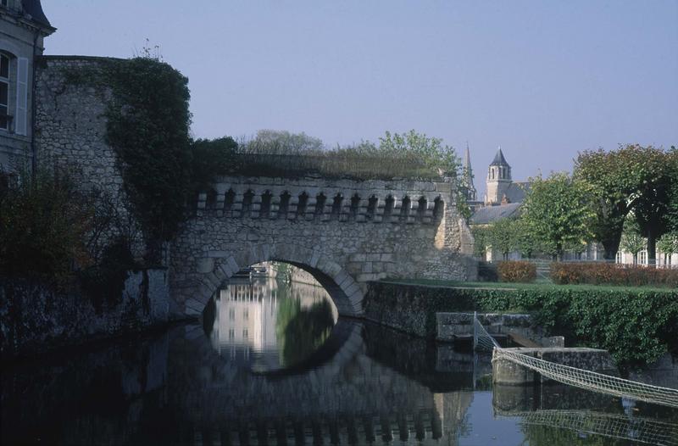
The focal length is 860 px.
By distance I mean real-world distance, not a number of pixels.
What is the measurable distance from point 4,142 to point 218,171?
647 centimetres

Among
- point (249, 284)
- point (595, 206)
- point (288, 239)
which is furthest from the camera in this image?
point (249, 284)

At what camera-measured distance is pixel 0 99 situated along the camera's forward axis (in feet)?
67.8

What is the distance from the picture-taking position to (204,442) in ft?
30.5

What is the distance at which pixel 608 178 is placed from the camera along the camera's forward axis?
40.4 metres

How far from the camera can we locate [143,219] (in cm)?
2248

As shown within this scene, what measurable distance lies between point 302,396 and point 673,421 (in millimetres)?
5214

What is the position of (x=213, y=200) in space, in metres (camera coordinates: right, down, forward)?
(-3.72, -0.66, 25.30)

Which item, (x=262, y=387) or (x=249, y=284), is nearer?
(x=262, y=387)

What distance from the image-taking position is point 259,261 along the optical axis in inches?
1018

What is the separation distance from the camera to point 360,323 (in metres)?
26.4

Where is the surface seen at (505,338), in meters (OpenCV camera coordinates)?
(3.59, 2.49, 18.44)

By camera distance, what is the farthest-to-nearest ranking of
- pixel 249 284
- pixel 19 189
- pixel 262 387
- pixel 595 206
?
1. pixel 249 284
2. pixel 595 206
3. pixel 19 189
4. pixel 262 387

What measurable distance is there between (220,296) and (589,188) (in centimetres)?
2045

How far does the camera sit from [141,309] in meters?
21.8

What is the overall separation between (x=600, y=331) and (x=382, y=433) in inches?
341

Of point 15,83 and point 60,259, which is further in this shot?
point 15,83

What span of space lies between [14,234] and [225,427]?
23.0ft

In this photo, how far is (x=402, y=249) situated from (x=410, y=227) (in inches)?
29.2

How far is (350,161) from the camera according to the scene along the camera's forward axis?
2692 cm

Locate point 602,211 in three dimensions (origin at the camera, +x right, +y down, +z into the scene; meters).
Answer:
(12.82, -0.56, 41.59)

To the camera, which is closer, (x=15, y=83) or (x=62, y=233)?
(x=62, y=233)

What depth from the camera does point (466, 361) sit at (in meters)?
16.8
